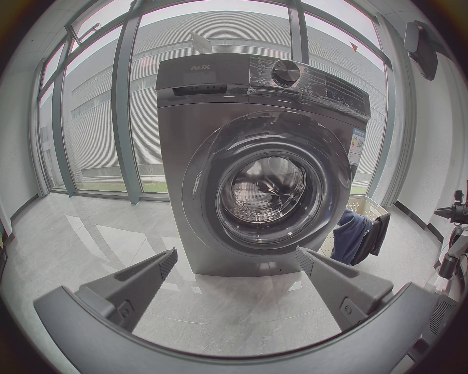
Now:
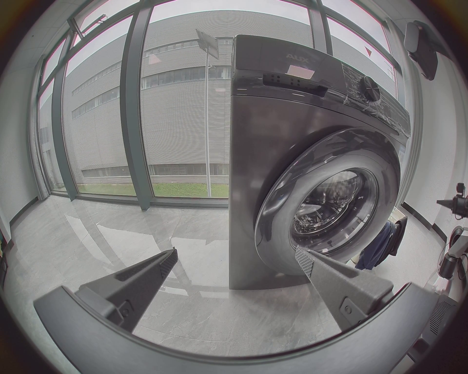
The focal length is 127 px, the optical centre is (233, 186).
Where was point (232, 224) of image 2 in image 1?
[174, 205]
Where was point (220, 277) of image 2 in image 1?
[189, 263]
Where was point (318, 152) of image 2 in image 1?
[215, 142]
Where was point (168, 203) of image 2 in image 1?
[155, 198]
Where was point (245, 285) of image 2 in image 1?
[208, 271]
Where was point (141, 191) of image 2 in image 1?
[131, 188]
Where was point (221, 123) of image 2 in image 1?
hidden
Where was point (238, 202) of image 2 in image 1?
[173, 186]
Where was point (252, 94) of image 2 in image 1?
[169, 107]
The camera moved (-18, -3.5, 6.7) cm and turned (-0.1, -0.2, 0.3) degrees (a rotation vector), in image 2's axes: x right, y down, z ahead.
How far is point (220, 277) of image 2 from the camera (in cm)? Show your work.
Same point in image 1: (189, 263)
Lens distortion: too large to triangulate
Estimated depth ≈ 55.9 cm
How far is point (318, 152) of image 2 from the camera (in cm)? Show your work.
Same point in image 1: (215, 142)
Lens distortion: too large to triangulate
Estimated depth ≈ 18.6 cm
